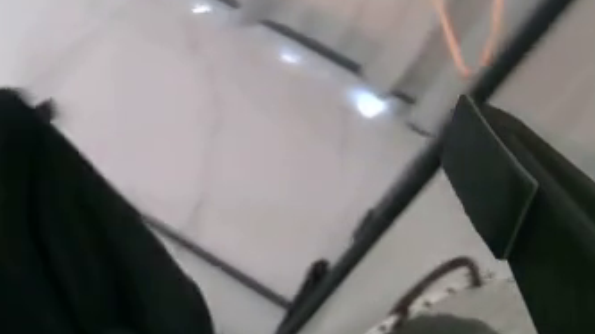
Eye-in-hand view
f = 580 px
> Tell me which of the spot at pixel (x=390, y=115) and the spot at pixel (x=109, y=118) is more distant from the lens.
The spot at pixel (x=390, y=115)
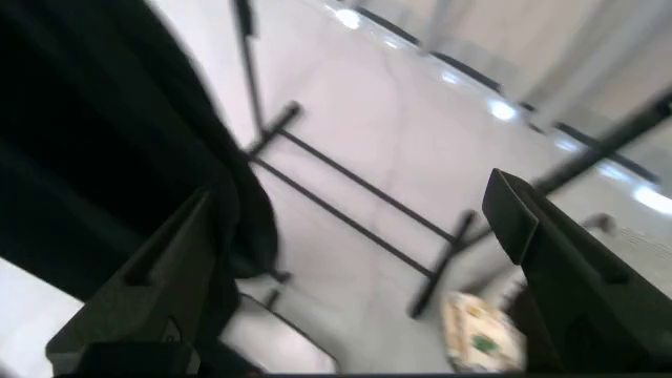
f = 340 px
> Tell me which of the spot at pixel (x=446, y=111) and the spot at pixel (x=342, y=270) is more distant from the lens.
The spot at pixel (x=446, y=111)
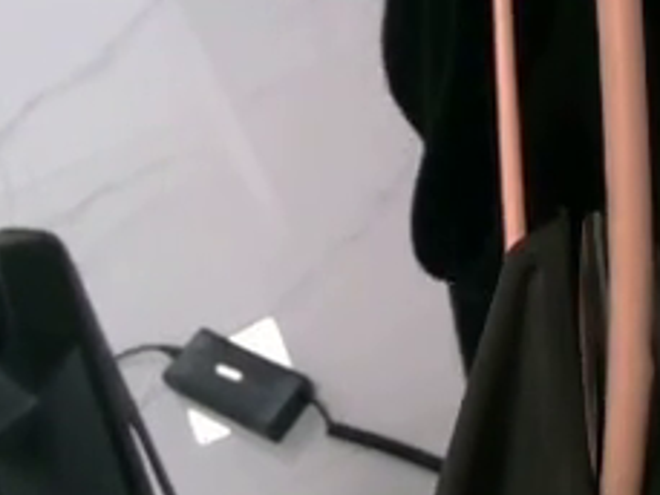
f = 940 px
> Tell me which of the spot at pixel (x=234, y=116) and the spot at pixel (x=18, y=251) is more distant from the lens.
The spot at pixel (x=234, y=116)
